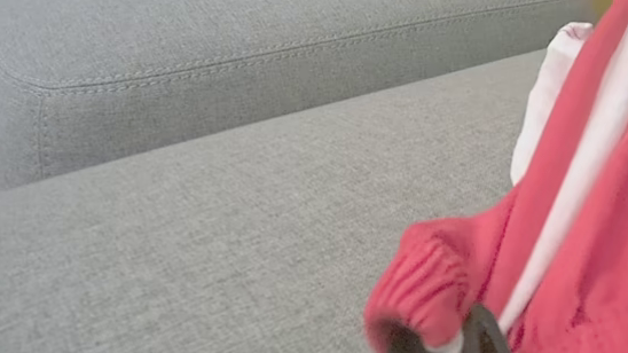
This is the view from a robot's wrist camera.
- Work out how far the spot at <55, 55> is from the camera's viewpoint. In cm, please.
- around 43.3 cm
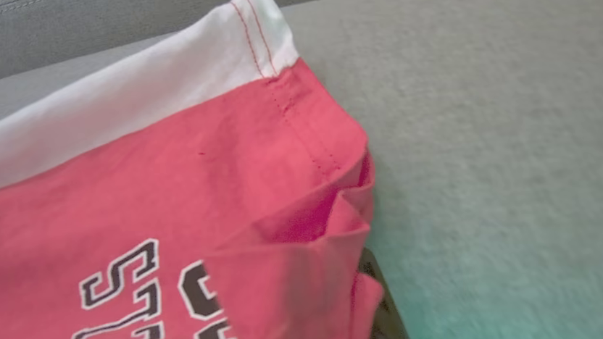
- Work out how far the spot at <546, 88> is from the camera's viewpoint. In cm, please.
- around 12.0 cm
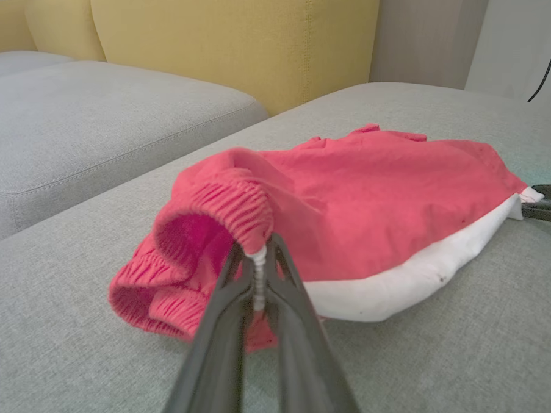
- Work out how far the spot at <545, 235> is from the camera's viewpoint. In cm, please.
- around 22.9 cm
